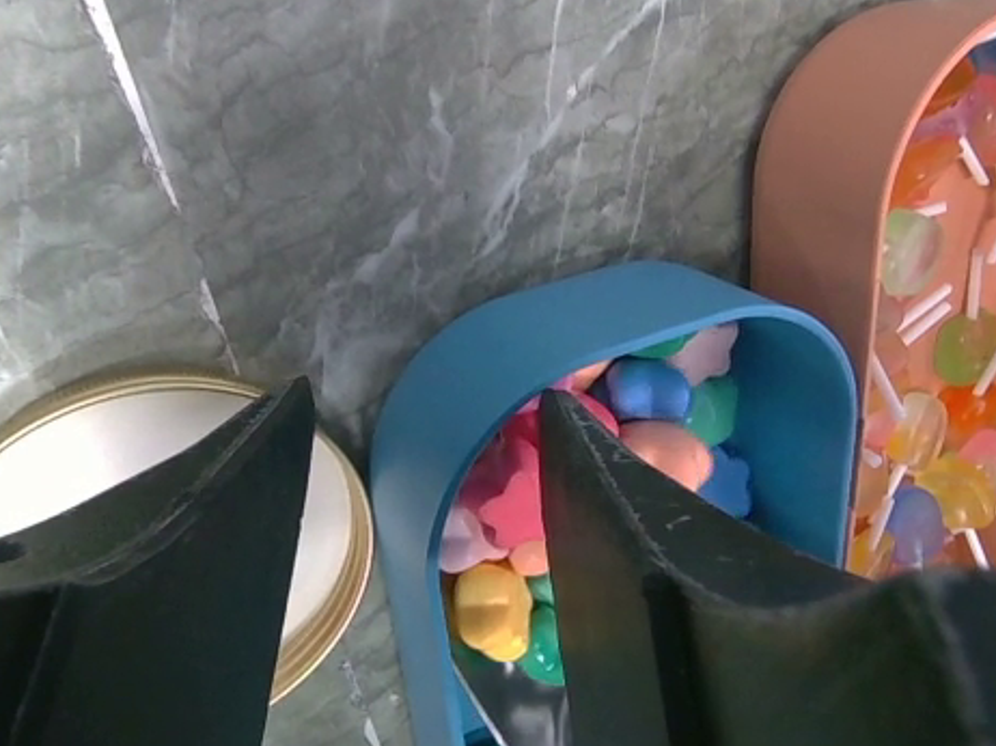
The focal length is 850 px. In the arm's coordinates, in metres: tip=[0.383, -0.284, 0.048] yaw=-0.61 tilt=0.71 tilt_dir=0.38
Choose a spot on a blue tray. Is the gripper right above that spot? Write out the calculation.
Blue tray: at (514, 343)
Going straight down, the gripper lands at: (363, 346)
Gap right in the image: about 0.021 m
Gap up in the image: about 0.007 m
Image right, in the arm's axes = (cos(yaw), sin(yaw)) = (cos(-0.61), sin(-0.61)) = (0.820, -0.573)
Image up, in the arm's axes = (-sin(yaw), cos(yaw)) = (0.573, 0.820)
Move = gap right * image right + gap up * image up = 0.021 * (0.820, -0.573) + 0.007 * (0.573, 0.820) = (0.021, -0.006) m
Goal = tip + move = (0.383, -0.284) + (0.021, -0.006) = (0.404, -0.290) m
Distance to move = sqrt(0.021^2 + (-0.006)^2) = 0.022 m
Lined up (within 0.02 m)? 0.022 >= 0.02, so no
